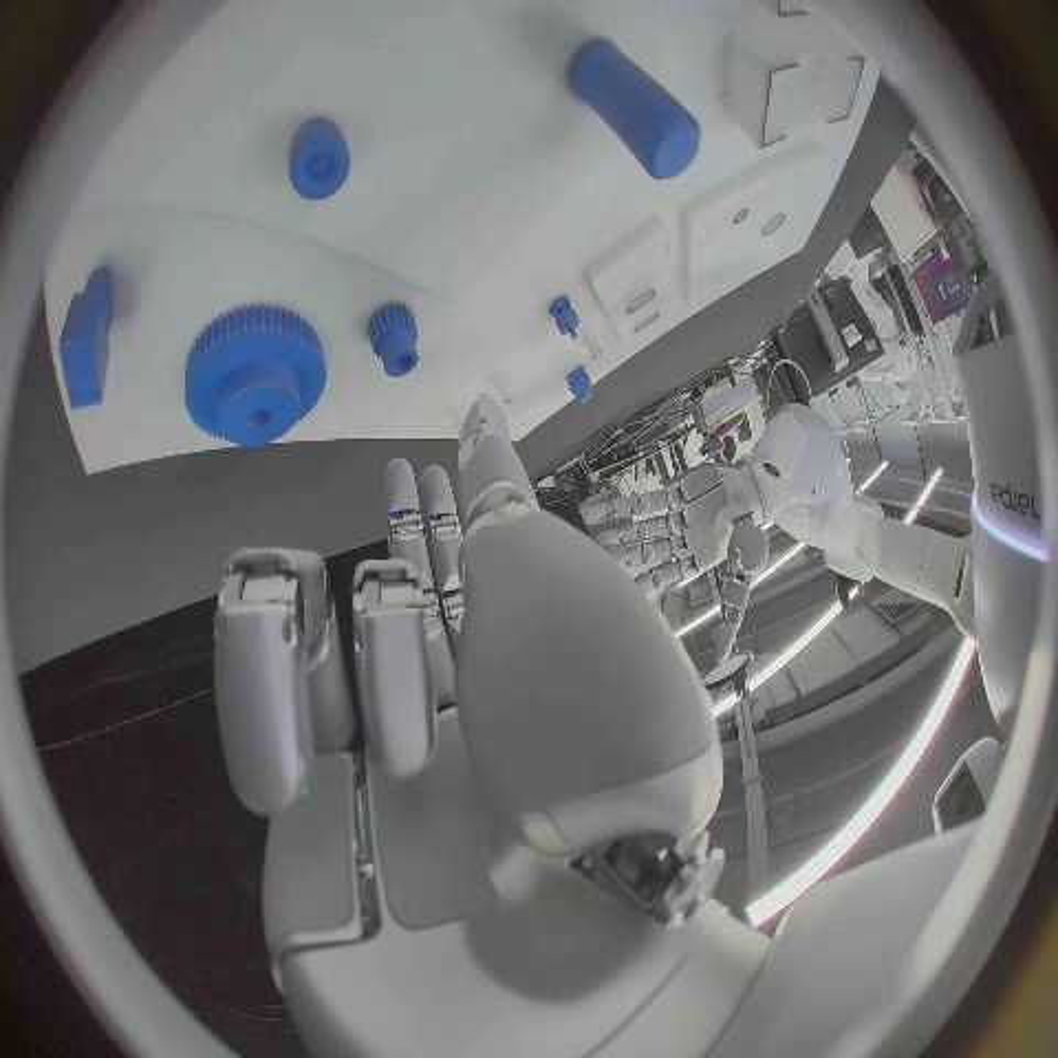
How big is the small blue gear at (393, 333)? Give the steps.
Physical size: about 2.7 cm
Endpoints: (393, 303), (393, 375)
Apparent size = 375 - 303 = 72 px
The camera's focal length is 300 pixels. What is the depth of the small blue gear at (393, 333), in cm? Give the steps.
Distance = focal length * physical size / apparent size = 300 * 2.7 / 72 = 11.2 cm
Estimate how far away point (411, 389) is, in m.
0.172
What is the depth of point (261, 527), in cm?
21.1
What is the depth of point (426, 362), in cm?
15.8
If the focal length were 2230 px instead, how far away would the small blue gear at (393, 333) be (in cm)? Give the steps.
Distance = focal length * physical size / apparent size = 2230 * 2.7 / 72 = 83.6 cm
